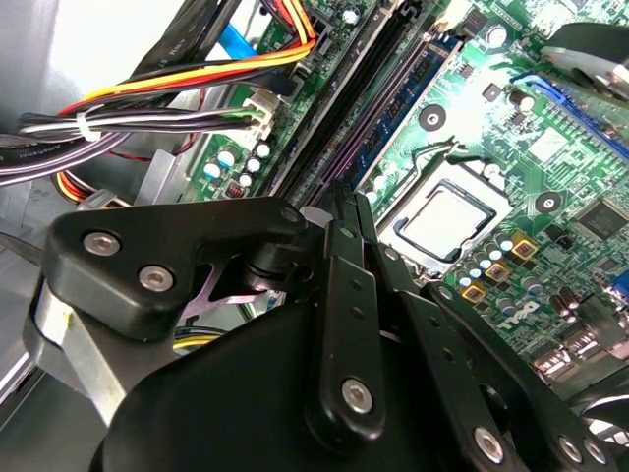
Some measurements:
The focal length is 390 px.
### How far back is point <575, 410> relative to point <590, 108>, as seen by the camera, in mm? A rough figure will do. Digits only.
54

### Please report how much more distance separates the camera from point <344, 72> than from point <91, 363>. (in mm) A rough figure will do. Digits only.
86

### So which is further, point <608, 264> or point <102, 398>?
point <608, 264>

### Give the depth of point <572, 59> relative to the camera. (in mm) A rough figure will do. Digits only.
118

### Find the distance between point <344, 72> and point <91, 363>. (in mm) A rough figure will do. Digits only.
134

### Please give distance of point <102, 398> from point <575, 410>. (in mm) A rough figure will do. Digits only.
217

